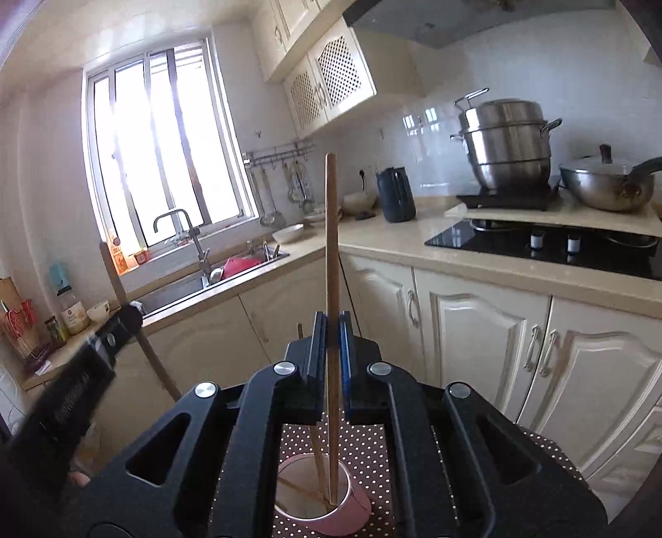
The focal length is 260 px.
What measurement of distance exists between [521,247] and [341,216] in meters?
1.132

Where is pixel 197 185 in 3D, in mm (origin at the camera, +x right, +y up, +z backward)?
(-810, 409, -1329)

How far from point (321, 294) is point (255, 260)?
36.3cm

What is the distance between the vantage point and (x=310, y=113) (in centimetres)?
129.4

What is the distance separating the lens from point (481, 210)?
0.615 meters

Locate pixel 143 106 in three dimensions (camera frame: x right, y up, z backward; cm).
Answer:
(-118.7, 92.8, -106.0)

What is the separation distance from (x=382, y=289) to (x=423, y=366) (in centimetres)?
33.8

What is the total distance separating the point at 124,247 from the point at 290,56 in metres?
1.424

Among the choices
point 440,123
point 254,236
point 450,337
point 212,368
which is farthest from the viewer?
point 254,236

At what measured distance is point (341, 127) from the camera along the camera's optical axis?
140.4cm

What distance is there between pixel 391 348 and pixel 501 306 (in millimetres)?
597

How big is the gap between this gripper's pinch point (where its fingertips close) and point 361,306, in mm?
977

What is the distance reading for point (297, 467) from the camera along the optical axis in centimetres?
19.0

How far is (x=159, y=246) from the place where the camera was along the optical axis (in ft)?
4.034

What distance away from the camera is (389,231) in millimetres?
989

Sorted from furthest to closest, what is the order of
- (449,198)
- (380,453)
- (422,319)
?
1. (449,198)
2. (422,319)
3. (380,453)

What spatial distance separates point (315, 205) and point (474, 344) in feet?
4.102

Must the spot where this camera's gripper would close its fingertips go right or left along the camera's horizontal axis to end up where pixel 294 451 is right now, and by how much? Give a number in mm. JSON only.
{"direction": "left", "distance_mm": 61}

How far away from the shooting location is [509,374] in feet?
1.672

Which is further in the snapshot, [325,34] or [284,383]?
[325,34]

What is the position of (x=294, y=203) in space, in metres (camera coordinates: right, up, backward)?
(-0.238, 0.316, -1.556)

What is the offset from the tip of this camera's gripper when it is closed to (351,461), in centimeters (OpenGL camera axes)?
(2.5, -25.1, -13.8)

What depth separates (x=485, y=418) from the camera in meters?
0.051

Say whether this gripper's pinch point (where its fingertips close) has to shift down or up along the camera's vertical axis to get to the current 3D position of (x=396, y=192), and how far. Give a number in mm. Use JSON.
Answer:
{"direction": "up", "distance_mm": 298}

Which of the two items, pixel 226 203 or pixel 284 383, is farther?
pixel 226 203

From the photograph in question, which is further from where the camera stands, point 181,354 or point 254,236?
point 254,236

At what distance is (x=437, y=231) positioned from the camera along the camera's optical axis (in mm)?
813
